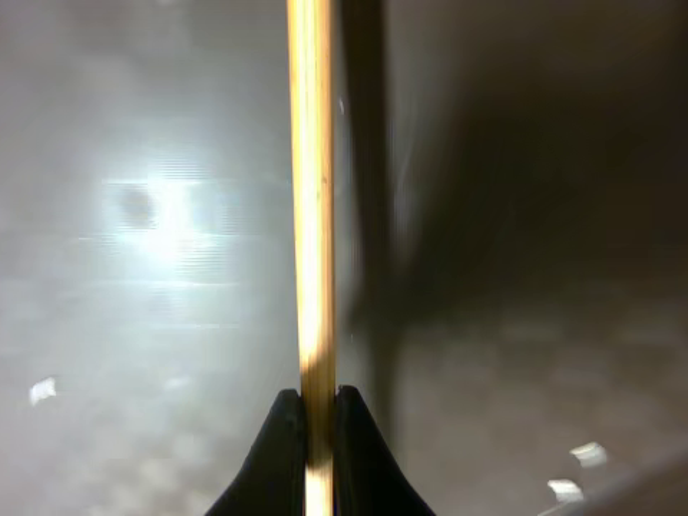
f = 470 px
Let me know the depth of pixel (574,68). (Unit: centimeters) 8.4 cm
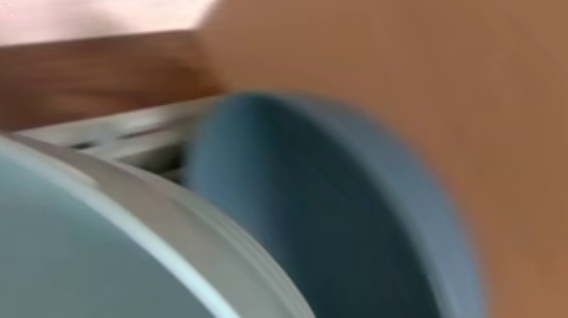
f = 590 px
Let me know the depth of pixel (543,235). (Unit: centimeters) 39.1 cm
